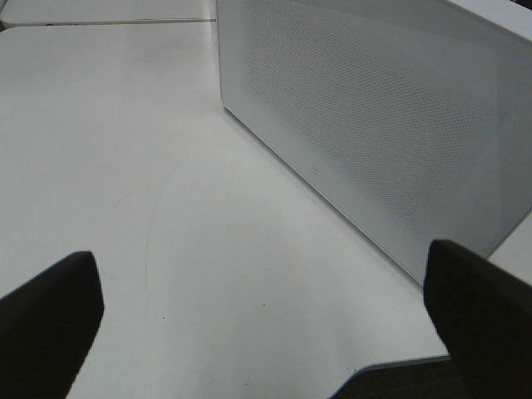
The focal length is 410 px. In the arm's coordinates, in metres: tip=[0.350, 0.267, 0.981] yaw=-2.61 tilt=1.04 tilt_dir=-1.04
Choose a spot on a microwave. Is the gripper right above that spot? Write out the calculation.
Microwave: pixel (394, 103)
Where the gripper would land: below the image
Gap right in the image ≈ 0.101 m
Gap up in the image ≈ 0.190 m
Image right, in the arm's axes = (cos(yaw), sin(yaw)) = (cos(-2.61), sin(-2.61)) = (-0.862, -0.507)
Image up, in the arm's axes = (-sin(yaw), cos(yaw)) = (0.507, -0.862)
Move = gap right × image right + gap up × image up = 0.101 × (-0.862, -0.507) + 0.190 × (0.507, -0.862) = (0.009, -0.215) m
Goal = tip + move = (0.350, 0.267) + (0.009, -0.215) = (0.359, 0.052) m
Distance to move = √(0.009² + (-0.215)²) = 0.215 m
Lined up (within 0.02 m)? 0.215 ≥ 0.02, so no
